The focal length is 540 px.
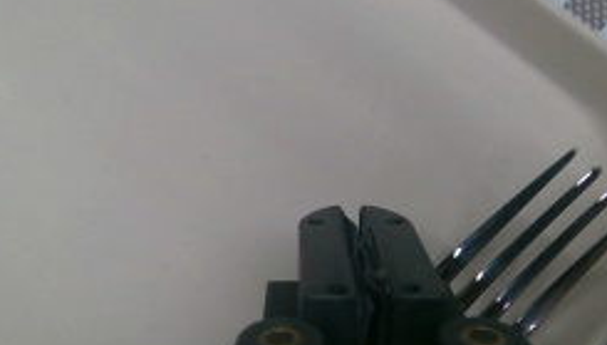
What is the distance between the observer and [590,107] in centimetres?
12.8

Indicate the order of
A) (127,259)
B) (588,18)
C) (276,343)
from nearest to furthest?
(276,343) < (127,259) < (588,18)

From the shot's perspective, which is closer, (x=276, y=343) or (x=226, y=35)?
(x=276, y=343)

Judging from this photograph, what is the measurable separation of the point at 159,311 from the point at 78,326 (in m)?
0.018

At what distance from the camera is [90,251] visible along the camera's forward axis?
12.0 cm

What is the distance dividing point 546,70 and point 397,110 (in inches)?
1.46

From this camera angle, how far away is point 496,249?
0.121 meters

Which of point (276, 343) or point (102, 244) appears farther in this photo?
point (102, 244)

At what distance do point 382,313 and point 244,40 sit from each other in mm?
84

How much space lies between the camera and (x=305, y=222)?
94 millimetres

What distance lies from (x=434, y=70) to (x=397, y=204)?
0.115ft

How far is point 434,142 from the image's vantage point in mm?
128

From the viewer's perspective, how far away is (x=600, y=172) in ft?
0.404

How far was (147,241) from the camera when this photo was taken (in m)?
0.121

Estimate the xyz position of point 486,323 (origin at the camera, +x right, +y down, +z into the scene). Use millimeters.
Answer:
(24, 20, 70)

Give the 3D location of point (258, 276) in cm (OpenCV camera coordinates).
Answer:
(-1.0, 2.3, 11.8)

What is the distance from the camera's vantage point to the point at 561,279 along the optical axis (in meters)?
0.116

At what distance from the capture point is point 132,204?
123 millimetres

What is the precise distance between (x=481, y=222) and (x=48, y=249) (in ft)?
0.323

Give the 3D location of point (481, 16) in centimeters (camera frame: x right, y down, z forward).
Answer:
(4.3, -3.8, 13.4)

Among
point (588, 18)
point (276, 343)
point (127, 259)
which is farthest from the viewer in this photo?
point (588, 18)
